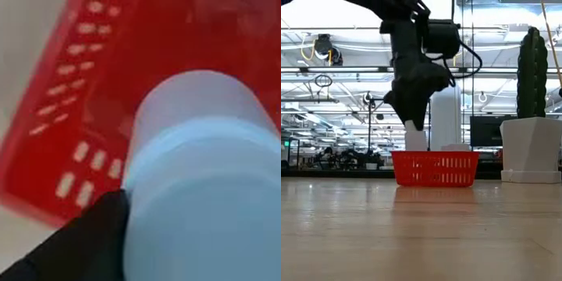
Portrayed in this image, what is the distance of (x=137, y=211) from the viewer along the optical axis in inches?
3.55

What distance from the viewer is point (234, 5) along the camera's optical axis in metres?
0.190

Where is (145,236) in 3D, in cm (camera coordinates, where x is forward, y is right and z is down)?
(9.0, 0.1, 1.6)

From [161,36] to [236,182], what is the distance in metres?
0.116

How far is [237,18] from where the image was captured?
19.2 cm

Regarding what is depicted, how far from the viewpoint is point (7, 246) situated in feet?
0.723

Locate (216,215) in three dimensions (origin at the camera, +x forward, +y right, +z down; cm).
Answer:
(8.9, 1.3, 1.2)

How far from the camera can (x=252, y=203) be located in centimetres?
8.8

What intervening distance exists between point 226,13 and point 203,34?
0.037 ft

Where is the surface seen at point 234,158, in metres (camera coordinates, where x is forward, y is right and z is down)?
(0.091, 0.016, 0.003)

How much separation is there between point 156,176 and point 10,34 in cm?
12.4

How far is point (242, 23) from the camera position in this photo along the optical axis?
19.2 cm

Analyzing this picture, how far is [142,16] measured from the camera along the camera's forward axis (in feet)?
0.632

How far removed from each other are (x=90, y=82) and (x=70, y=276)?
133 mm

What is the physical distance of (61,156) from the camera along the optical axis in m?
0.171

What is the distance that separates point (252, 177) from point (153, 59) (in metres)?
0.116

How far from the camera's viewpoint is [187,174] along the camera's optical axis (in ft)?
0.293
